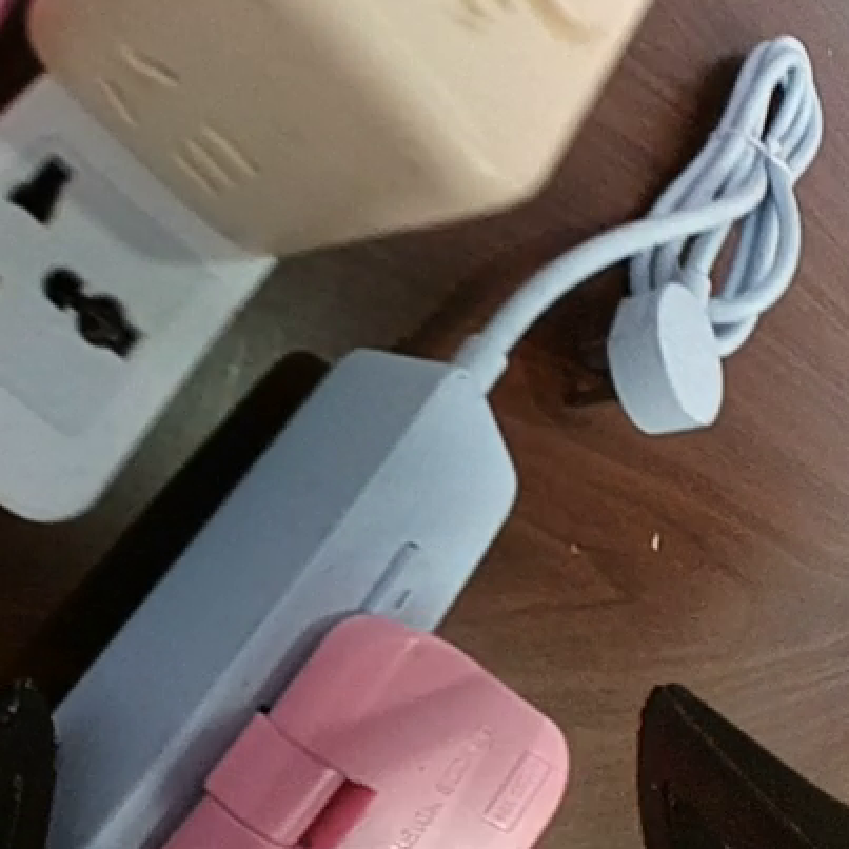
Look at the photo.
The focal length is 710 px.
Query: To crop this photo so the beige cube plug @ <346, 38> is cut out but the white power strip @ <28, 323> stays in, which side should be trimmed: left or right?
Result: right
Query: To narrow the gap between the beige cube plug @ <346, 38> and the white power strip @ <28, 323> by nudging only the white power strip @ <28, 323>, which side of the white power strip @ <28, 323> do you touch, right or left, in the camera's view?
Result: left
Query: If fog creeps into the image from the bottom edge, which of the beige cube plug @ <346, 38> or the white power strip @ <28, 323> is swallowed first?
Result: the white power strip
